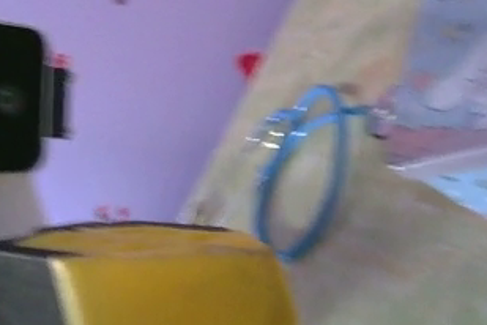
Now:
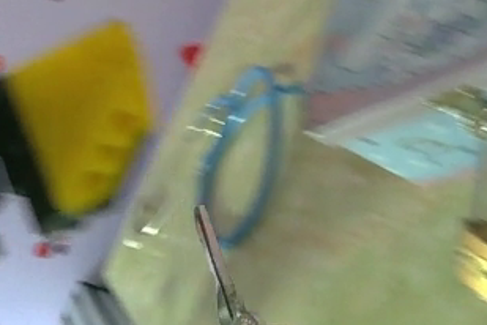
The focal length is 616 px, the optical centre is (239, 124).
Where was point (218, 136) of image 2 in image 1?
[277, 148]
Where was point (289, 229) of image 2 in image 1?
[352, 249]
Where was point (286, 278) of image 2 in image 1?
[347, 297]
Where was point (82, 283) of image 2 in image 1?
hidden
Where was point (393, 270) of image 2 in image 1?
[461, 301]
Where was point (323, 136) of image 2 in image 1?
[402, 169]
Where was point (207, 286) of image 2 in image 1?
hidden
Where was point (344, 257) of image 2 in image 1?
[409, 283]
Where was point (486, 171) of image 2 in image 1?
out of view
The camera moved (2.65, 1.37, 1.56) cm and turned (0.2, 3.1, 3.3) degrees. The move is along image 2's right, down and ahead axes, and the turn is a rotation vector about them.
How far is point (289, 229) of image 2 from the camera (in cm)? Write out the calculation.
In image 1: (352, 249)
Lens distortion: small
With the camera's turn undone = (352, 249) rotated by (-0.2, -3.1, -3.3) degrees = (325, 244)
Disparity in x = 325 - 289 = 36 px
Pixels from centre = 325 - 239 = 86 px
Depth = (focal length · move right - pixels from centre · move ahead) / disparity = (616 · 2.65 - 86 · 1.56) / 36 = (1632.4 - 134.16) / 36 = 1498.24 / 36 = 41.6 cm
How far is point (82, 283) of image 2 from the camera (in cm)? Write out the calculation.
In image 1: hidden, so can't triangulate
Depth by eye ≈ 76.4 cm
